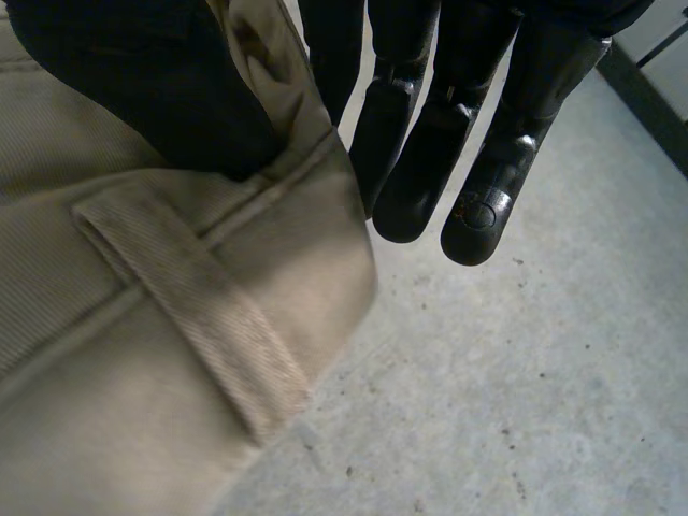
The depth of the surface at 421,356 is 642 mm.
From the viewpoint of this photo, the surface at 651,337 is 837 mm away.
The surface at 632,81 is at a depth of 1217 mm.
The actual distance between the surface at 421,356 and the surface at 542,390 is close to 224 mm.
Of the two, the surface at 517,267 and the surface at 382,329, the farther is the surface at 517,267.
